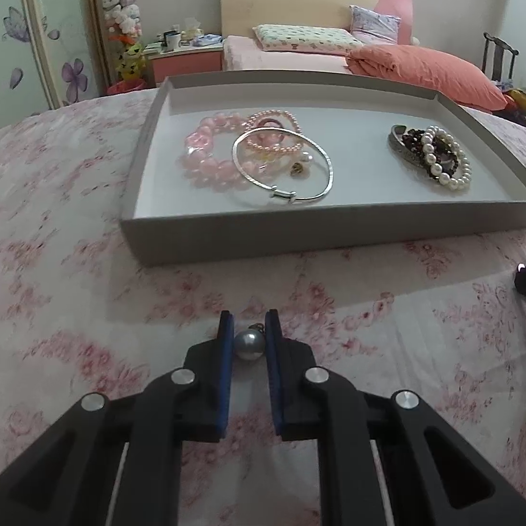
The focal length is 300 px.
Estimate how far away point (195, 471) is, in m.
0.088
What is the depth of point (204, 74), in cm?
25.3
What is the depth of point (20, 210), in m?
0.180
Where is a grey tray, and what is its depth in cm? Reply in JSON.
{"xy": [327, 228], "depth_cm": 13.9}
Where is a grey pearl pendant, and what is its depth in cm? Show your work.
Position in the image: (248, 344)
Opposite edges: (249, 325), (249, 361)
Size in pixels = 361 − 325 = 36 px
Real size ≈ 1.5 cm
Depth = focal length × real size ÷ size in pixels = 300 × 1.5 ÷ 36 = 12.5 cm
